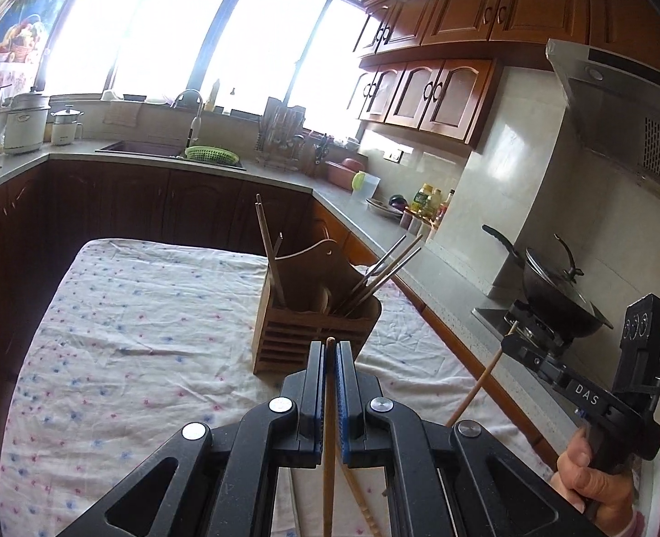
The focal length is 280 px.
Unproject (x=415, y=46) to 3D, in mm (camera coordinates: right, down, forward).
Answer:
(410, -1079, 1015)

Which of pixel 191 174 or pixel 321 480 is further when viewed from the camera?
pixel 191 174

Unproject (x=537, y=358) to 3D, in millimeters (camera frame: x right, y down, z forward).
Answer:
(168, 71, 174)

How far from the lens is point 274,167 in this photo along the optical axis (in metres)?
1.611

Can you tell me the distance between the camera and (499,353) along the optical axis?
21.2 cm

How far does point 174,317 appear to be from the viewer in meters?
0.393

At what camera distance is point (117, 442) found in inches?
7.44

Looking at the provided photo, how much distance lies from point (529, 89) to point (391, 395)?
111.4 cm

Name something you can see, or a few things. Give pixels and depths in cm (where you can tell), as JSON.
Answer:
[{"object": "wooden utensil holder", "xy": [312, 331], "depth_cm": 34.7}, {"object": "white flowered cloth", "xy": [142, 331], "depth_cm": 34.0}, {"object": "wooden chopstick", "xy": [328, 445]}, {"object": "wok", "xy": [550, 295], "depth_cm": 55.0}, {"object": "green basket", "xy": [209, 154], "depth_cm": 121.7}]

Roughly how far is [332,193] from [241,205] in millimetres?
472

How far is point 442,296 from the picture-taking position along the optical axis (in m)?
0.707

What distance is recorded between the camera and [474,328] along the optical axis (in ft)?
1.965

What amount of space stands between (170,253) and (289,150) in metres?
1.282

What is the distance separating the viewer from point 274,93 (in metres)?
1.690

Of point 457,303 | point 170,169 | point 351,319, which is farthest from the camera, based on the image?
point 170,169

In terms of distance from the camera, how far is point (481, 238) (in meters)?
0.905

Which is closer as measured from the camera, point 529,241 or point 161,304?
point 161,304

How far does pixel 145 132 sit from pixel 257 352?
5.537 feet
